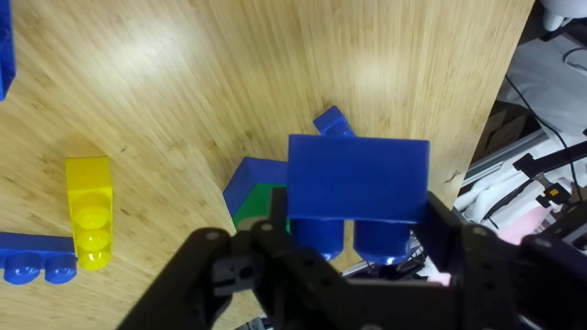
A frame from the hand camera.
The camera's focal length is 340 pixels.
Comparing pixel column 475, row 129 with pixel column 484, row 145, the object at greater depth is pixel column 484, row 145.
The z-distance from the camera to pixel column 457, row 125 is fifty-two centimetres.
In the real scene, pixel column 475, row 129 and pixel column 484, row 145 are separated by eighty-five centimetres, point to point.
The estimated depth of pixel column 513, row 221 from the camera is one hundred twenty-seven centimetres.
Seen from the camera, of pixel column 28, row 66 and pixel column 268, row 77 the further one is pixel column 268, row 77.
From the lens, pixel column 404, row 224 is about fifteen centimetres away.
The straight-line distance between pixel column 28, row 66 and pixel column 457, row 125 is fifty-two centimetres.
